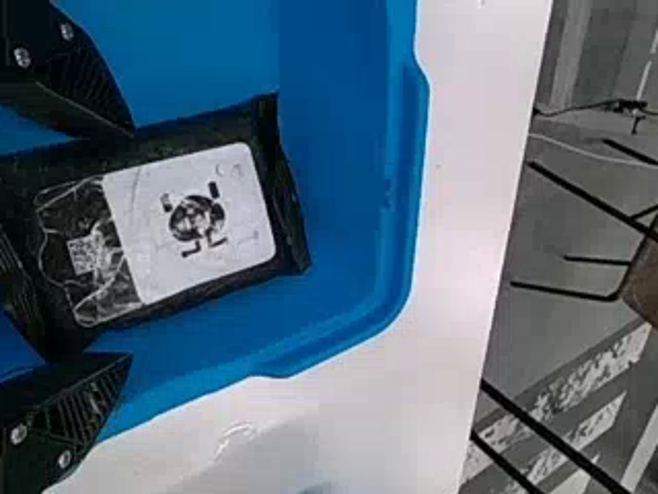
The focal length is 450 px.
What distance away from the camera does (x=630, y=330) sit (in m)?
3.172

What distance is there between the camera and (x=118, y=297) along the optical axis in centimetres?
18.2

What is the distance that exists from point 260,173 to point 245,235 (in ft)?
0.100

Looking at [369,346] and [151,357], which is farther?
[369,346]

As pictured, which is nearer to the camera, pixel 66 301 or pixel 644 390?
pixel 66 301

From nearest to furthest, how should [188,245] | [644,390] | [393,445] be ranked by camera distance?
1. [188,245]
2. [393,445]
3. [644,390]

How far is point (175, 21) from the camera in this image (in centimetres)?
18.2

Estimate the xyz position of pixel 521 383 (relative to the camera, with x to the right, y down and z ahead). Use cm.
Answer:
(103.9, 74.8, 252.2)

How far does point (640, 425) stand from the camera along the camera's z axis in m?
4.391

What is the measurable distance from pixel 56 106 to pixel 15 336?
0.358ft

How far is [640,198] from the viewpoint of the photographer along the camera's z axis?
2406mm

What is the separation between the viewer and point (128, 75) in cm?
17.9

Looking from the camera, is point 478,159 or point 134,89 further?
point 478,159

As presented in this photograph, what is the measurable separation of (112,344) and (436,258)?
0.248 meters

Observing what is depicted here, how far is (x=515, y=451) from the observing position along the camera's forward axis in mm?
2907

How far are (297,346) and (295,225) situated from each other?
0.062 metres

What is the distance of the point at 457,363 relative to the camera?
44.2cm

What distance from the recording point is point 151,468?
0.277 metres

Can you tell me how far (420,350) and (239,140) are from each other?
0.879ft

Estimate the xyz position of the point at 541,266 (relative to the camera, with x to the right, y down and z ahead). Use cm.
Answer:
(95.4, 8.8, 209.9)

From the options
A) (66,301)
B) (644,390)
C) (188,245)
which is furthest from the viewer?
(644,390)

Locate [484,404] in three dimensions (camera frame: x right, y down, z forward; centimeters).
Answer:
(79.1, 81.2, 236.7)

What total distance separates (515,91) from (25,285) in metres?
0.326
